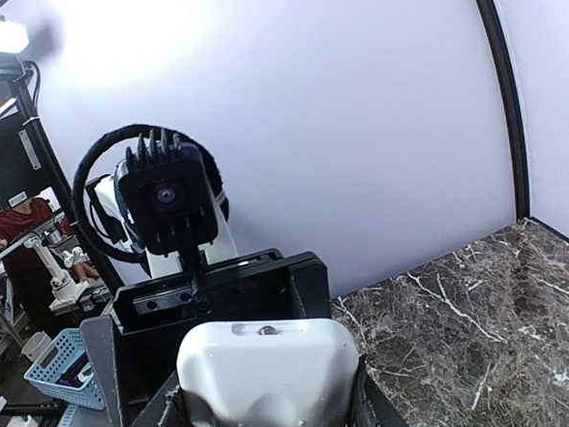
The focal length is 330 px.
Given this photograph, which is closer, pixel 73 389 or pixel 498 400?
pixel 498 400

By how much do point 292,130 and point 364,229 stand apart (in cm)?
26.0

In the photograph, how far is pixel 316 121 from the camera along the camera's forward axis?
2.042 ft

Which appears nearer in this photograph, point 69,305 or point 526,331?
point 526,331

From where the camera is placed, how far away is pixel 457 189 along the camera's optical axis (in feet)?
2.27

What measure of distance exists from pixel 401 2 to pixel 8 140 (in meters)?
0.92

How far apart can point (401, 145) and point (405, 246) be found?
22.7 centimetres

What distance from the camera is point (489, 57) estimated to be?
23.61 inches

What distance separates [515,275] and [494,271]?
0.05m

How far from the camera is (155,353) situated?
170 millimetres

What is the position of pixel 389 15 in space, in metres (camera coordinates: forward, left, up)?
(0.561, -0.214, 0.395)

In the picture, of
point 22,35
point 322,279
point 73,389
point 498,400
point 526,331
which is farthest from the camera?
point 73,389

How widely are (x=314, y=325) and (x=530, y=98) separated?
769 mm

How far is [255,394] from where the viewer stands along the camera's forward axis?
0.252ft

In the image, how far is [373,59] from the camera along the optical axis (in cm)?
58.9

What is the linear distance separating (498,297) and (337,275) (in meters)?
0.35

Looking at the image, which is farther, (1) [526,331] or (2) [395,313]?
(2) [395,313]

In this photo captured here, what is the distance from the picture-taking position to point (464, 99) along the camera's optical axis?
2.064ft

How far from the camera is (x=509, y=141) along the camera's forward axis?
666 millimetres

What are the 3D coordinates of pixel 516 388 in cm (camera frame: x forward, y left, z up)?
(34.3, -32.9, -24.2)

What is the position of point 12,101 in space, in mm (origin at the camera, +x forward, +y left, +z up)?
(535, 604, 256)

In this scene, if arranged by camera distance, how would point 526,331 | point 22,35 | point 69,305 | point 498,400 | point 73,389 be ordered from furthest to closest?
1. point 69,305
2. point 73,389
3. point 22,35
4. point 526,331
5. point 498,400

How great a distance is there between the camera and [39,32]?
19.25 inches
